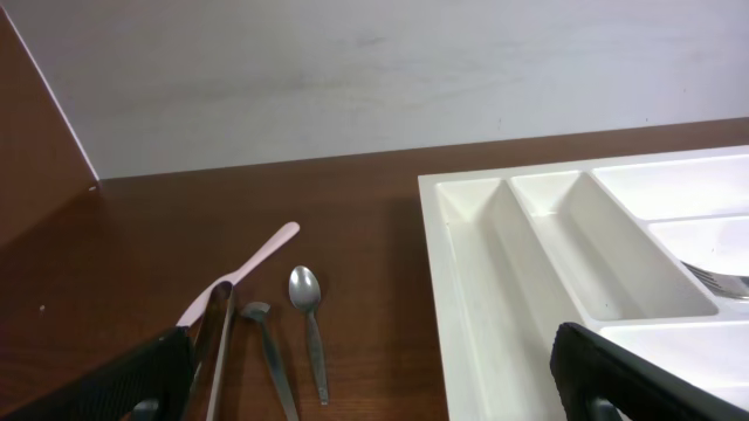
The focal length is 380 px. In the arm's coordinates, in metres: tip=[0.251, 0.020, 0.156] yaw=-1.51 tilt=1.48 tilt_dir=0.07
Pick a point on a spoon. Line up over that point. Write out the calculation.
Spoon: at (302, 281)
Where the gripper would land: below the image
Gap right in the image ≈ -0.081 m
Gap up in the image ≈ 0.187 m
Image right, in the arm's axes = (cos(yaw), sin(yaw)) = (cos(-1.51), sin(-1.51)) = (0.061, -0.998)
Image up, in the arm's axes = (-sin(yaw), cos(yaw)) = (0.998, 0.061)
Move = gap right × image right + gap up × image up = -0.081 × (0.061, -0.998) + 0.187 × (0.998, 0.061) = (0.182, 0.092) m
New position = tip + move = (0.251, 0.020) + (0.182, 0.092) = (0.433, 0.112) m
Length of the move = √(0.182² + 0.092²) = 0.204 m
Lined up before moving (within 0.02 m)? 0.204 ≥ 0.02, so no
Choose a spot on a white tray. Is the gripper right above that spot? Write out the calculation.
White tray: at (559, 239)
Where the gripper would land: below the image
Gap right in the image ≈ 0.167 m
Gap up in the image ≈ 0.248 m
Image right, in the arm's axes = (cos(yaw), sin(yaw)) = (cos(-1.51), sin(-1.51)) = (0.061, -0.998)
Image up, in the arm's axes = (-sin(yaw), cos(yaw)) = (0.998, 0.061)
Move = gap right × image right + gap up × image up = 0.167 × (0.061, -0.998) + 0.248 × (0.998, 0.061) = (0.258, -0.152) m
New position = tip + move = (0.251, 0.020) + (0.258, -0.152) = (0.509, -0.132) m
Length of the move = √(0.258² + (-0.152)²) = 0.299 m
Lined up (within 0.02 m)? 0.299 ≥ 0.02, so no
